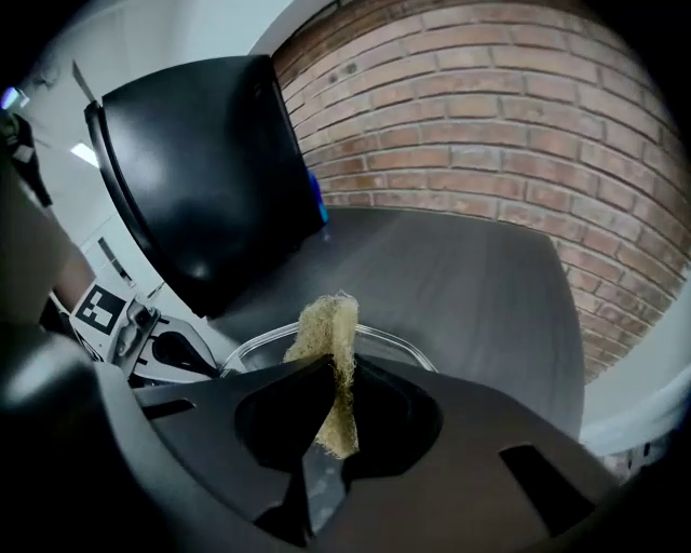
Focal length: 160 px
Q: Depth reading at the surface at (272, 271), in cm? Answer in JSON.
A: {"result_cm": 36.4}
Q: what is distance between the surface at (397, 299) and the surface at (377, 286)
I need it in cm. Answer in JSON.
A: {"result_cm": 4.1}
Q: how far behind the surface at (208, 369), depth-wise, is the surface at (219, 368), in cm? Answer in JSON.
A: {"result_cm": 4.1}
